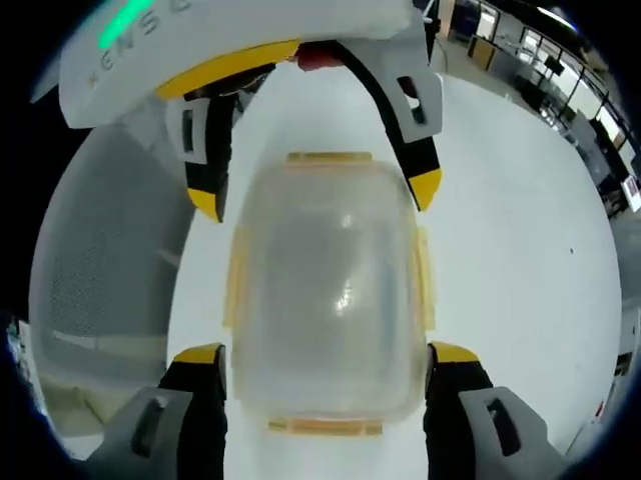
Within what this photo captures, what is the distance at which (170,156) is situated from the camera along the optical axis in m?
0.206

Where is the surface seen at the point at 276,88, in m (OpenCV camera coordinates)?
(-0.090, -0.299, 0.312)

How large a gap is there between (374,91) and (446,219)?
0.175 meters

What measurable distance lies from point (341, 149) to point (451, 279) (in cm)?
19.0

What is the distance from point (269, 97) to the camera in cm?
29.9

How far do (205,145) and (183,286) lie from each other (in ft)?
0.548

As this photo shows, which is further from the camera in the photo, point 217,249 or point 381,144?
point 381,144

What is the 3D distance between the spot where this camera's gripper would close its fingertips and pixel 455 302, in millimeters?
119

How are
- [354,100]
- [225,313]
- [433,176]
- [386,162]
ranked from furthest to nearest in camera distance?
[354,100] → [386,162] → [225,313] → [433,176]

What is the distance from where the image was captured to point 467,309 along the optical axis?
16.4 cm

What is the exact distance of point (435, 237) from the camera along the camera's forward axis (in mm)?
191

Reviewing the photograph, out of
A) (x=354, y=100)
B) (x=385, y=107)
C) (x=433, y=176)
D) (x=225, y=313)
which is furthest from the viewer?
(x=354, y=100)

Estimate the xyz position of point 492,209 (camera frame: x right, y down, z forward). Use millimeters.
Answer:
(209, -46, 201)

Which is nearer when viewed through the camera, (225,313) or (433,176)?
(433,176)

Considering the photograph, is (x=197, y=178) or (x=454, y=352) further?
(x=197, y=178)

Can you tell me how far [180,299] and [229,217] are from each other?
0.345 feet

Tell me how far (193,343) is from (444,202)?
0.303m

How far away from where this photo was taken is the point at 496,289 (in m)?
0.167

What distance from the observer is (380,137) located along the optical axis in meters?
0.244

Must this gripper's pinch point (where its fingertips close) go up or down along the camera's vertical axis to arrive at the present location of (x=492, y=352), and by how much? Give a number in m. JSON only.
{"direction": "down", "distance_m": 0.053}

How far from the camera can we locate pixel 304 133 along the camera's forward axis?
0.826ft

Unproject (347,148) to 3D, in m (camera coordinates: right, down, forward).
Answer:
(0.028, -0.119, 0.237)

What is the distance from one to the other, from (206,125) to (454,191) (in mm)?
248

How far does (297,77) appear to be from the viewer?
12.86 inches

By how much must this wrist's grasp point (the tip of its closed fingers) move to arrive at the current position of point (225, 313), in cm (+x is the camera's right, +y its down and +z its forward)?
(-10.3, 0.7, 4.8)

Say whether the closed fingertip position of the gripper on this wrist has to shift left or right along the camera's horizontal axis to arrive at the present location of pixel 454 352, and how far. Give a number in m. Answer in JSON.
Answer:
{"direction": "right", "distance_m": 0.049}

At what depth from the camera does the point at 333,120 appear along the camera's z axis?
0.260 meters
